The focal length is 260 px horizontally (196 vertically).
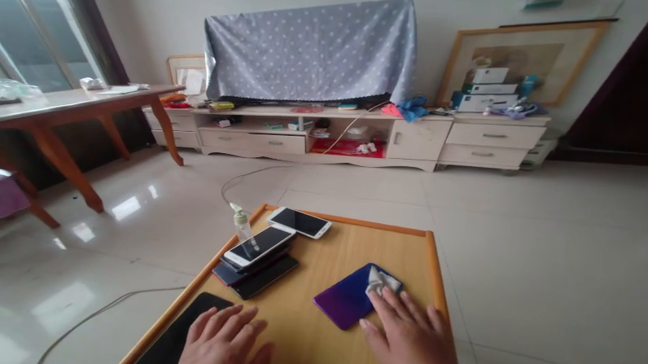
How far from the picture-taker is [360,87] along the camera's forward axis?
5.727ft

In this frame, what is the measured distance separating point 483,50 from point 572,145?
1.173 meters

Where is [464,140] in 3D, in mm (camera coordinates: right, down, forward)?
(890, -364, 1833)

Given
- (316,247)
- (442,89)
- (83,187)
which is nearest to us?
(316,247)

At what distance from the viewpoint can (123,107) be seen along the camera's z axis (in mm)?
1224

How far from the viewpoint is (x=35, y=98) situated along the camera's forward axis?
1.332m

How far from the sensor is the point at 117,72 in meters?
1.956

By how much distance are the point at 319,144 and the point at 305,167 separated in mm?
431

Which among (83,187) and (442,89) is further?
(442,89)

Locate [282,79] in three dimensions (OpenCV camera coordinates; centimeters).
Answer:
(-30.4, -97.9, 179.0)

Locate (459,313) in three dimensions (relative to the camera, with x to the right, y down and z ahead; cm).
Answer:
(43.5, 57.5, 97.6)

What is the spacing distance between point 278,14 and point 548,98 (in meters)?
1.855

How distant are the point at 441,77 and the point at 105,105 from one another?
2.051m

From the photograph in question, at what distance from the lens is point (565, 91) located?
6.132 ft

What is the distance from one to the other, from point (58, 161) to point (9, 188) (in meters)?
0.250

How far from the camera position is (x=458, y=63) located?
1814 mm

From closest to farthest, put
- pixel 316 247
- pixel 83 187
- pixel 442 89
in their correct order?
pixel 316 247
pixel 83 187
pixel 442 89

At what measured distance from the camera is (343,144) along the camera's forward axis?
6.910 ft

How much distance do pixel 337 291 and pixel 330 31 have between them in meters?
1.870

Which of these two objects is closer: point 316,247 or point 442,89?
point 316,247

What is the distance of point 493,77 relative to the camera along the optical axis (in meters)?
1.650

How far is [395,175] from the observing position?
188.1 centimetres
